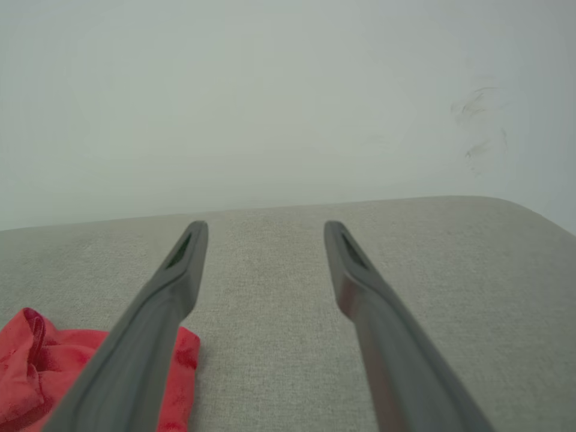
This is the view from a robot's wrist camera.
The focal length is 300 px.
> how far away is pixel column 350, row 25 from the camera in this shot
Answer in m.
0.544 meters
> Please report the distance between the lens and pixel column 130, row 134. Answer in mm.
648 millimeters
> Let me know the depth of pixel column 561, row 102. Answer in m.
0.593 meters
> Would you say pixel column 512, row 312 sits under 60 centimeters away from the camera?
Yes
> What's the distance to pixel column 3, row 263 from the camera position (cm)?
40.1 centimeters
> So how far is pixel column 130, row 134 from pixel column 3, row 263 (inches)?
14.5 inches
